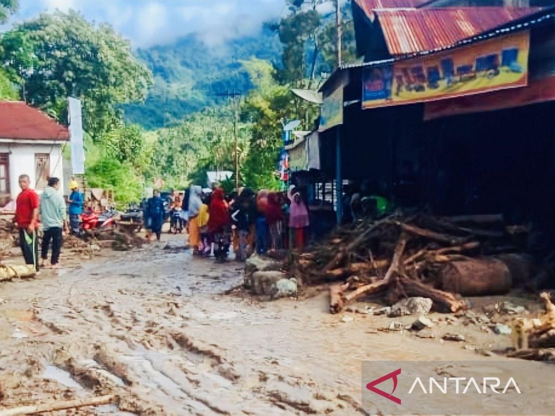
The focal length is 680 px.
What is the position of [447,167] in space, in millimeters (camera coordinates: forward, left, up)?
(13733, -3409, 808)

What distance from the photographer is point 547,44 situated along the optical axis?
347 inches

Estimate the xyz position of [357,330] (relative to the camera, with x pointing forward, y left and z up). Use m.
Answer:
(7.88, -0.92, -1.41)

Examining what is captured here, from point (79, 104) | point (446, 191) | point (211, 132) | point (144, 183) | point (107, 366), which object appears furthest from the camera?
point (211, 132)

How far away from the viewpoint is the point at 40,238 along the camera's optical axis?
1642cm

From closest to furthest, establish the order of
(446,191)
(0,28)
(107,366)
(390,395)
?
(390,395) → (107,366) → (446,191) → (0,28)

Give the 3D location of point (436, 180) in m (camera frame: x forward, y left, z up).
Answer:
(14.14, -3.28, 0.56)

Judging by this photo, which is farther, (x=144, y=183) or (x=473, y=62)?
(x=144, y=183)

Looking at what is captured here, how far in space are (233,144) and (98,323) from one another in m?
36.1

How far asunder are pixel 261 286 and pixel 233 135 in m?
42.4

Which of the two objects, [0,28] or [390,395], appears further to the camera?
[0,28]

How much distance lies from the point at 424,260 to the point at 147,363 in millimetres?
4376

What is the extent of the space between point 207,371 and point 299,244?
26.2 feet

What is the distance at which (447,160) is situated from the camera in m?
13.7

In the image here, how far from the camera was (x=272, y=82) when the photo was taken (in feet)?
173

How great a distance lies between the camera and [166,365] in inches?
261

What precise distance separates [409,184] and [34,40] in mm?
28776

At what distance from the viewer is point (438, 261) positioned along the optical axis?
9.34 m

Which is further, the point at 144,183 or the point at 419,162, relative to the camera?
the point at 144,183

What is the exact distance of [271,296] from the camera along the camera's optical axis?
1009 centimetres

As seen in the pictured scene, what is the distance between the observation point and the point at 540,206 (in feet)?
37.6

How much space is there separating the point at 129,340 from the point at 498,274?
4.77 m

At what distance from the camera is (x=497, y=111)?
40.6 feet
